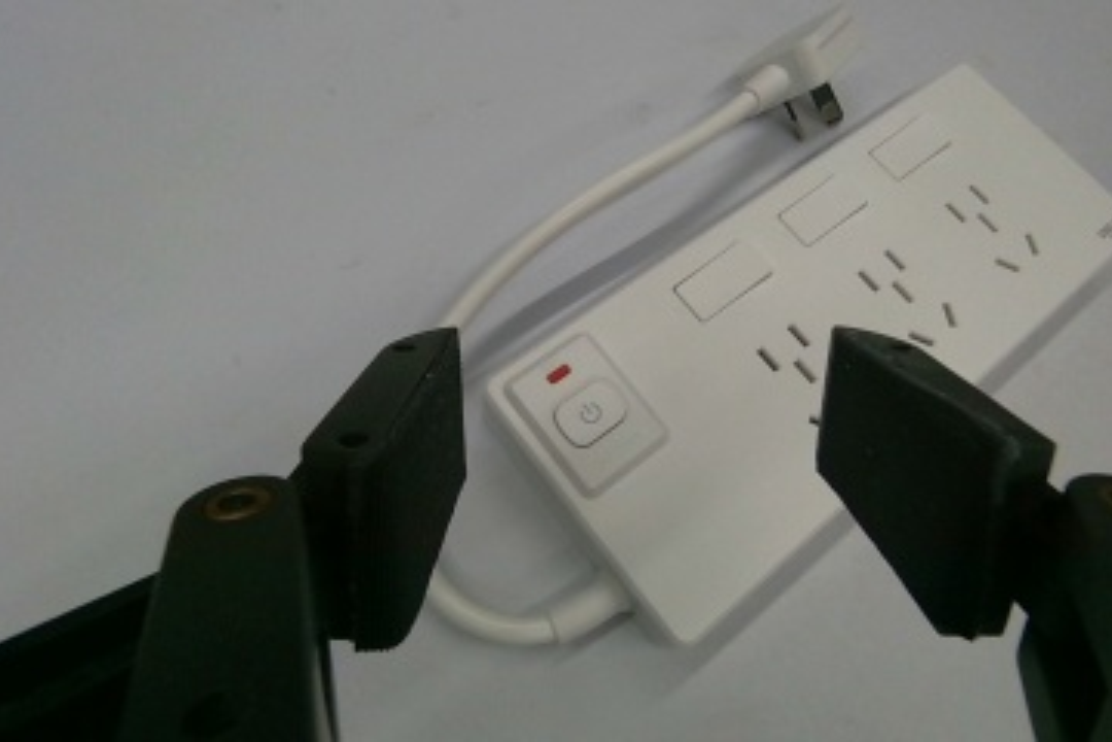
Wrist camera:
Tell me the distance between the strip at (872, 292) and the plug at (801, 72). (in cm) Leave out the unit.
8.1
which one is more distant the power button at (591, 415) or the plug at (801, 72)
plug
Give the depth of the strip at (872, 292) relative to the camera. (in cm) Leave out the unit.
20.2
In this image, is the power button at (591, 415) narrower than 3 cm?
Yes
